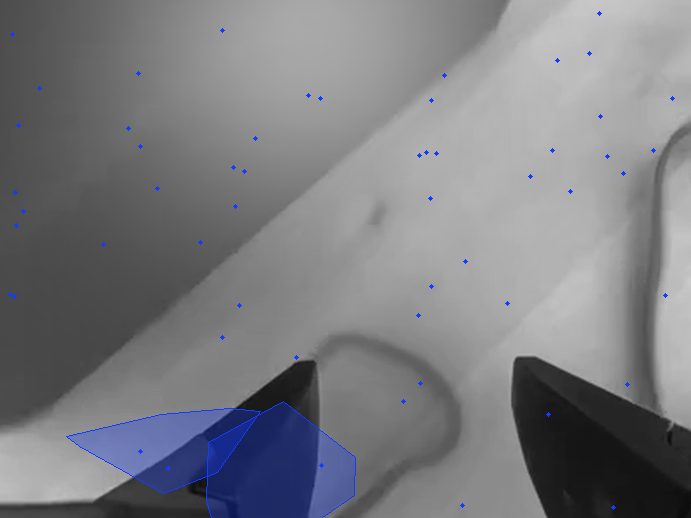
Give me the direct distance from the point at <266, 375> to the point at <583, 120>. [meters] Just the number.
0.095
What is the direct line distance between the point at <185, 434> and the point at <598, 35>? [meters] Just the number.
0.136
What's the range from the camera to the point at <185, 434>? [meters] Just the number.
0.124
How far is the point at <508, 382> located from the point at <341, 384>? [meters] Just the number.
0.037
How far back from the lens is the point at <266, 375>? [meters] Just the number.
0.125
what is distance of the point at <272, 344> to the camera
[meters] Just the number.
0.127
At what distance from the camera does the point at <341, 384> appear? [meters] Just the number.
0.123
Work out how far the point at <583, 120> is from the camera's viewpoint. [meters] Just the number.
0.132
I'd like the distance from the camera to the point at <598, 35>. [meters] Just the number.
0.137
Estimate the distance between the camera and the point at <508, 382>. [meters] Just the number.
0.120
